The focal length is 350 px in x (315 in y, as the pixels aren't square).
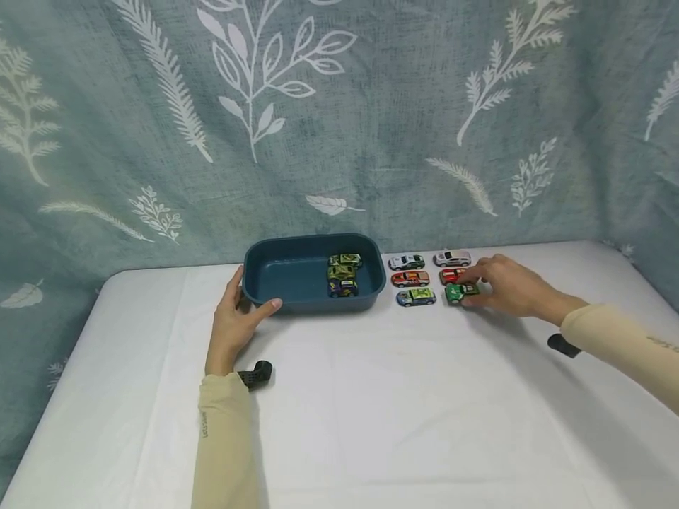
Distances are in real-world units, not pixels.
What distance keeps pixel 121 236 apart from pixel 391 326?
52.1 centimetres

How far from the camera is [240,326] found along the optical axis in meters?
0.518

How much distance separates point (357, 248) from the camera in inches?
27.11

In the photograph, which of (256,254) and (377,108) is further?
(256,254)

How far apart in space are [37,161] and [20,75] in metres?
0.143

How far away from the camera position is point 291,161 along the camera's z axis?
0.507m

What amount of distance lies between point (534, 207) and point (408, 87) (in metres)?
0.363

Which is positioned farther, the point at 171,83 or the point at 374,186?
the point at 374,186

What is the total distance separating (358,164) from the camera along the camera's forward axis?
0.544 meters

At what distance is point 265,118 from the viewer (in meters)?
0.446

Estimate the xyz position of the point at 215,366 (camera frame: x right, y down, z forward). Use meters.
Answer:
(-0.175, 0.178, 0.479)

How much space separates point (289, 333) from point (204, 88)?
16.71 inches

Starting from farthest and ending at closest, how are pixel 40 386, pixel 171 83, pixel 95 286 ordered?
pixel 95 286 → pixel 40 386 → pixel 171 83

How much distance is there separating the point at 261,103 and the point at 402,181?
26.0 centimetres

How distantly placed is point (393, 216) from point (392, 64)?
28.9 centimetres

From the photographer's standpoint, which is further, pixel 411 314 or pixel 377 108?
pixel 411 314

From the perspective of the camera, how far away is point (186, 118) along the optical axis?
1.450 ft

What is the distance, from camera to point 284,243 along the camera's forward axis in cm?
67.0

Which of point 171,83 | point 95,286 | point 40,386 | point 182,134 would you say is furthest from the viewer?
point 95,286

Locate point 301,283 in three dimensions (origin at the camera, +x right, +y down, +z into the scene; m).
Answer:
(-0.073, 0.061, 0.659)

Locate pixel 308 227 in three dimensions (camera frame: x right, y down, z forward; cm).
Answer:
(-5.9, -5.7, 65.5)

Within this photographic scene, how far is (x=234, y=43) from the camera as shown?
37.6 cm

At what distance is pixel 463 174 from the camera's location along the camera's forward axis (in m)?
0.564
